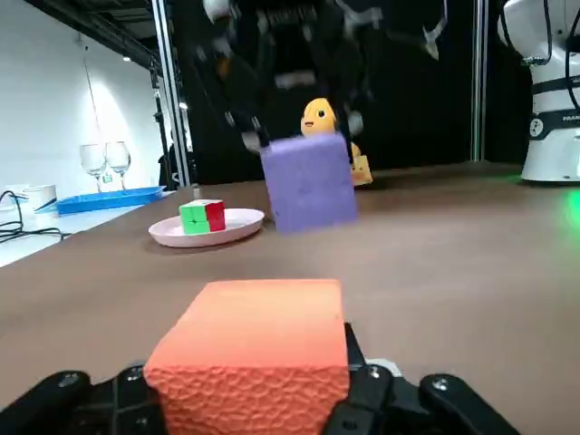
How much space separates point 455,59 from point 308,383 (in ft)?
4.918

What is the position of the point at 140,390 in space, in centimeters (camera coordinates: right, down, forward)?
(-4.2, 4.7, 9.8)

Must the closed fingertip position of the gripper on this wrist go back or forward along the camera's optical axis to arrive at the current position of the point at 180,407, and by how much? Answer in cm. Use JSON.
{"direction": "back", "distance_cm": 5.9}

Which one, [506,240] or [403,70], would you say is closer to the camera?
[506,240]

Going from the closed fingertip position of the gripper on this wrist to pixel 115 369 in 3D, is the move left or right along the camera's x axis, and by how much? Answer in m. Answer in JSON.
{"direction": "left", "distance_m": 0.106}

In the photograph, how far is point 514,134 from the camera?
114.1 centimetres

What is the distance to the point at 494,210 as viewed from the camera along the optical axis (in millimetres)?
557

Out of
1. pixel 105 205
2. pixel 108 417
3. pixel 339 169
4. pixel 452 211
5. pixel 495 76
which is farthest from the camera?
pixel 495 76

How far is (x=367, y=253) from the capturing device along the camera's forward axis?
41.0cm

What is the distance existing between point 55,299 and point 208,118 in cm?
108.1

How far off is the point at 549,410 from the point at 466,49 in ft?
4.746

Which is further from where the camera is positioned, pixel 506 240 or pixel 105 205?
pixel 105 205

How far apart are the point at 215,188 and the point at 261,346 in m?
1.145

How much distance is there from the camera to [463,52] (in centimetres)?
129.6

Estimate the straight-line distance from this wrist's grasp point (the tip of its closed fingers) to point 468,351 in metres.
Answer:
0.133

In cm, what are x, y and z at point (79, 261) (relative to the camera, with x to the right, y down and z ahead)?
(-29.4, 5.4, 48.4)

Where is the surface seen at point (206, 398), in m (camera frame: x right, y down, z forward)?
(-0.023, 0.048, 0.095)

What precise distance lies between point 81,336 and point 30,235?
586mm

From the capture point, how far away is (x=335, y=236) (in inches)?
19.56

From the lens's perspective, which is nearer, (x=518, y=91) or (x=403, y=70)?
(x=518, y=91)

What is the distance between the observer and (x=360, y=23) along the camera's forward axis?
0.323 meters

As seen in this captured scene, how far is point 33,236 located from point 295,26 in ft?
2.246

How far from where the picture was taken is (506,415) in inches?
6.43

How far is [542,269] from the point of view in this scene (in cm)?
32.0

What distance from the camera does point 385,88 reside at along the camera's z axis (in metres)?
1.306

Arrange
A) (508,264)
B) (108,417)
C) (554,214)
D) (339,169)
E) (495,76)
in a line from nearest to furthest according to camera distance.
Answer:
(108,417) → (339,169) → (508,264) → (554,214) → (495,76)

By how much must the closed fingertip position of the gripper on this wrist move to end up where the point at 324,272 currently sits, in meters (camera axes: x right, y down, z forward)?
(0.043, 0.001, 0.207)
